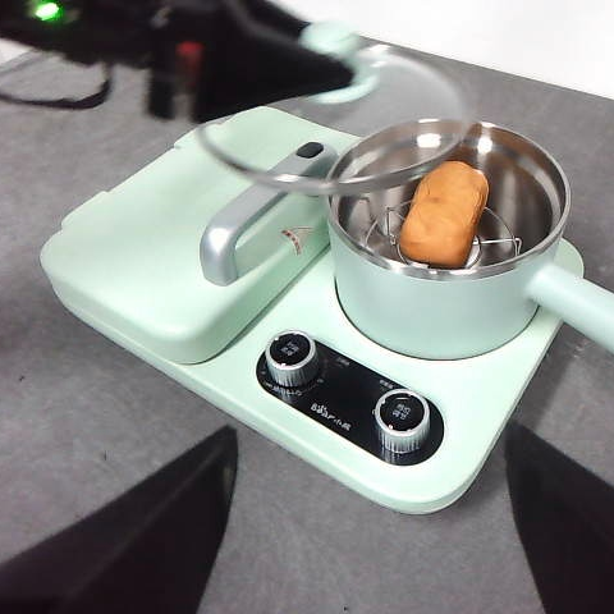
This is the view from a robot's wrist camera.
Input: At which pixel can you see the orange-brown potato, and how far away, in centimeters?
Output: (441,215), 36.3 centimeters
